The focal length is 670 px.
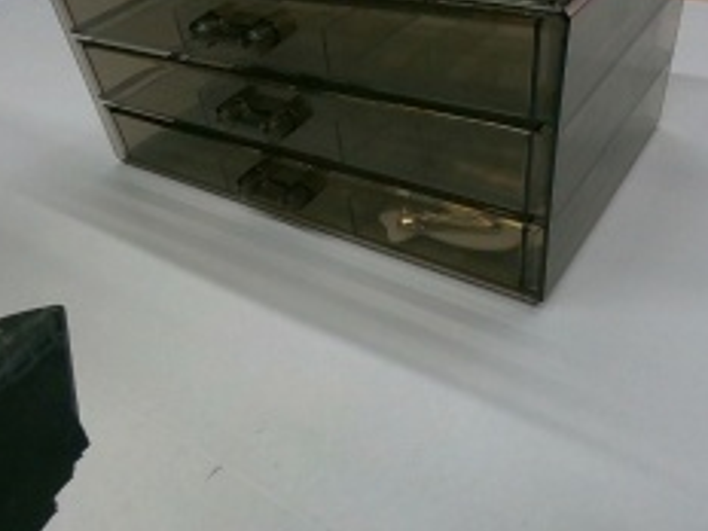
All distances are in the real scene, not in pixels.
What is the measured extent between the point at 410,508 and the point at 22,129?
1.098ft

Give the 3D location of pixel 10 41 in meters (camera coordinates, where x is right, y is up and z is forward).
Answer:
(-0.266, 0.174, 0.511)

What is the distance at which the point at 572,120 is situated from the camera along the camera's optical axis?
19.6cm

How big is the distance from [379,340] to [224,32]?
12.1cm

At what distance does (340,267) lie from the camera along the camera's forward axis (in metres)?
0.264

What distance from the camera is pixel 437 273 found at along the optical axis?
0.254m

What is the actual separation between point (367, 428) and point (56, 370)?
13.7 cm

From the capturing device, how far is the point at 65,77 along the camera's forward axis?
0.441 metres

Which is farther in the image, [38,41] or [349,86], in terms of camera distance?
[38,41]

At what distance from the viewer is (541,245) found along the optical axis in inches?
8.49

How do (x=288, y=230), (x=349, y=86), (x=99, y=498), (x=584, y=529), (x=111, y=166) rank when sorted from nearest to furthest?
(x=584, y=529) → (x=99, y=498) → (x=349, y=86) → (x=288, y=230) → (x=111, y=166)

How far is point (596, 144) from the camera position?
0.226 meters

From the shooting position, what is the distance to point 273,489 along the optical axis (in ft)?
0.635

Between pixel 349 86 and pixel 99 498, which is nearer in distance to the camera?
pixel 99 498

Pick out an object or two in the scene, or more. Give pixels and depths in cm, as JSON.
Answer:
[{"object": "bottom drawer", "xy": [437, 230], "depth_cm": 23.9}]

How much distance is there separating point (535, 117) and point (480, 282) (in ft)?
0.237

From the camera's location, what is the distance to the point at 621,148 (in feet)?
0.844

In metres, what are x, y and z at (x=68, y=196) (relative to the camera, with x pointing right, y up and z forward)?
(-0.143, 0.034, 0.331)
